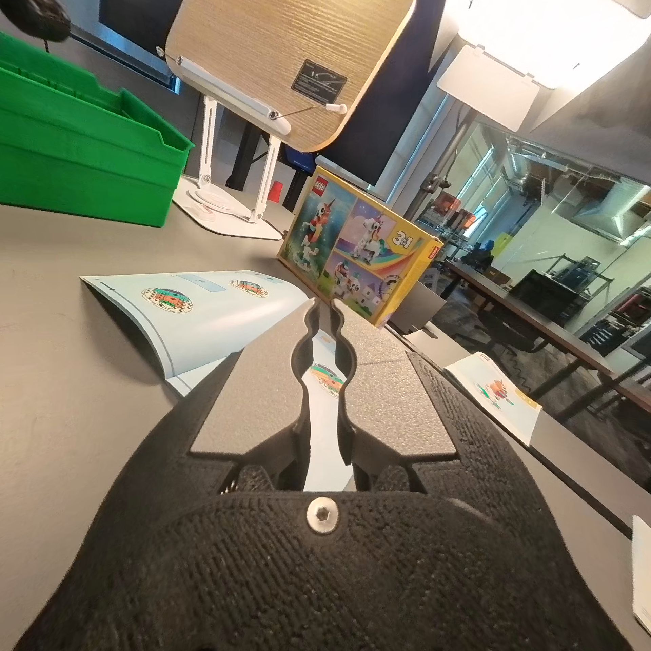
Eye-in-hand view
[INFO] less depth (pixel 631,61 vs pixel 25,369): Pixel 25,369
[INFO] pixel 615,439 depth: 2.84 m
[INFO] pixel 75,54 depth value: 1.80 m
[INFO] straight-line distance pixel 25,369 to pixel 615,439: 4.33 m
